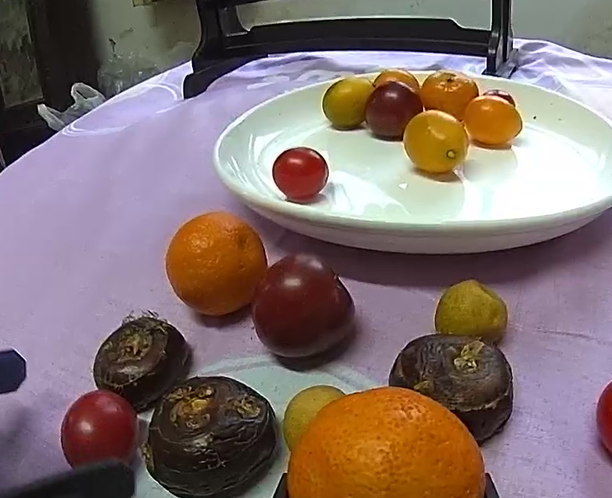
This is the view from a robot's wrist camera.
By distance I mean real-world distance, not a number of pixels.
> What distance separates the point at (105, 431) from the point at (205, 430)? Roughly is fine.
4 centimeters.
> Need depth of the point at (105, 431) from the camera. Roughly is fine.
15 centimeters.
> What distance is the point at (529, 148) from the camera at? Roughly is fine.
31 centimeters.
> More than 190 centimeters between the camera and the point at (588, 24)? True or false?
False.
